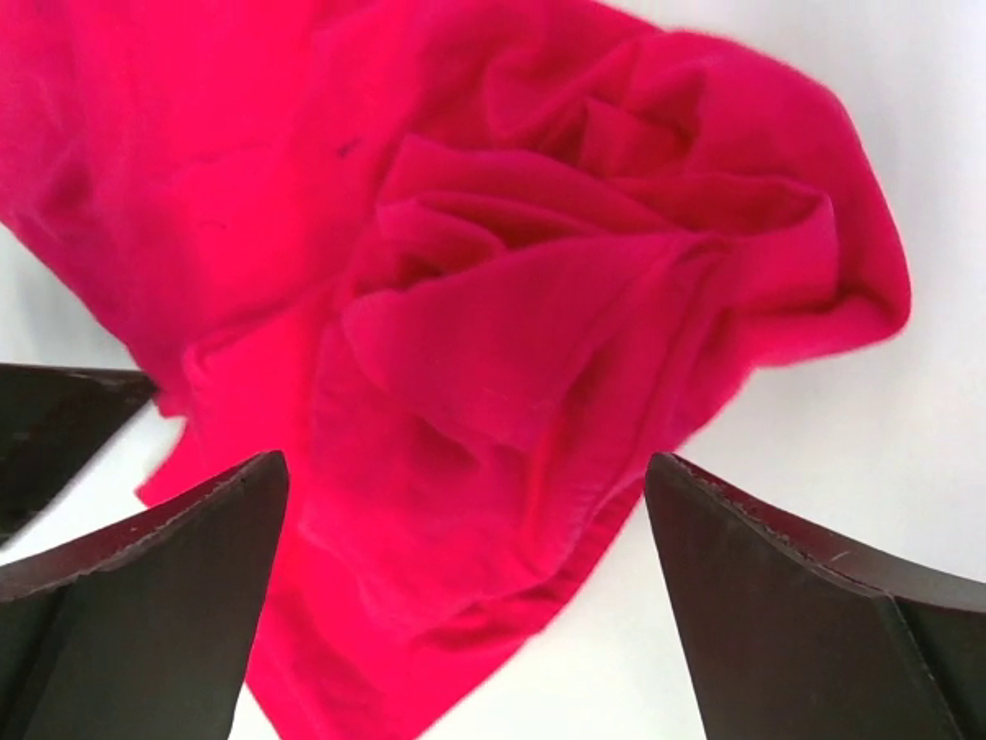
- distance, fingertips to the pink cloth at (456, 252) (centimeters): 7.9
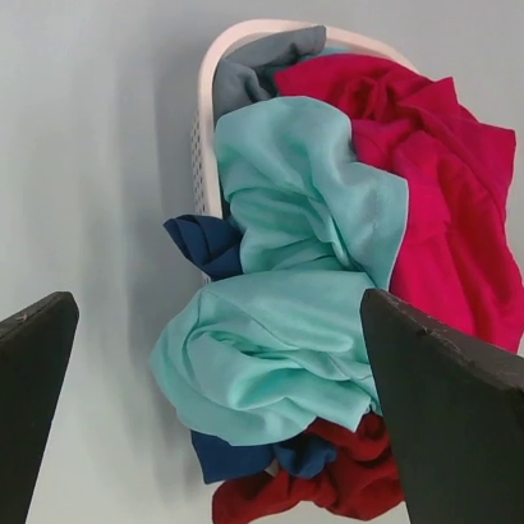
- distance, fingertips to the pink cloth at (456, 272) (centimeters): 21.7
